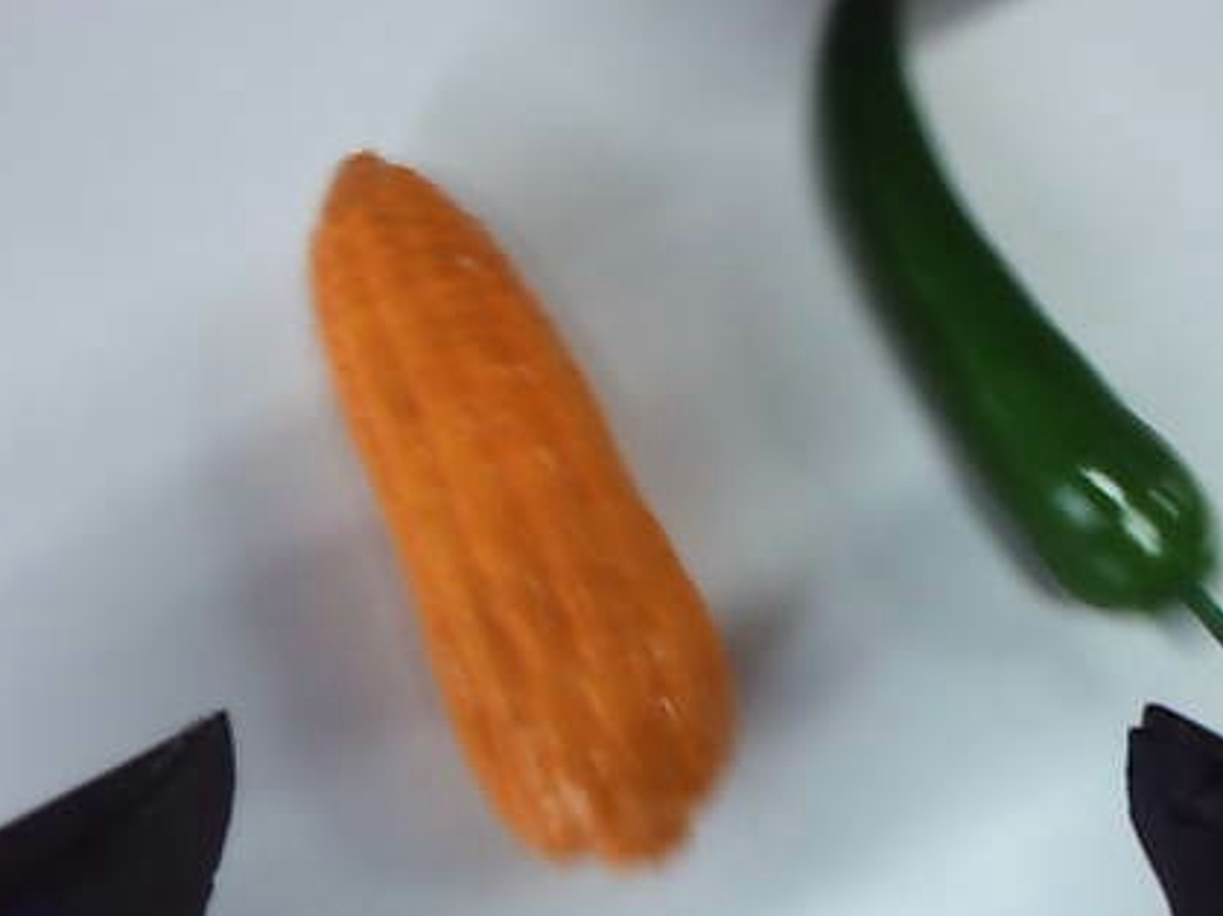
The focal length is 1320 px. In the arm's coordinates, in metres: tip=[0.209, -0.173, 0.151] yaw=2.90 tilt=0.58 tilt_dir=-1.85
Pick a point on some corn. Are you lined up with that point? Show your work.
Corn: pixel (523, 546)
Spot straight below the gripper: (676, 766)
Error right in the picture ≈ -0.024 m
Error up in the picture ≈ 0.033 m
Picture right, in the arm's axes = (cos(yaw), sin(yaw)) = (cos(2.90), sin(2.90)) = (-0.971, 0.239)
Picture up, in the arm's axes = (-sin(yaw), cos(yaw)) = (-0.239, -0.971)
Move = error right × picture right + error up × picture up = -0.024 × (-0.971, 0.239) + 0.033 × (-0.239, -0.971) = (0.015, -0.038) m
Goal = tip + move = (0.209, -0.173) + (0.015, -0.038) = (0.224, -0.211) m
Length of the move = √(0.015² + (-0.038)²) = 0.041 m
Lined up (within 0.02 m)? 0.041 ≥ 0.02, so no
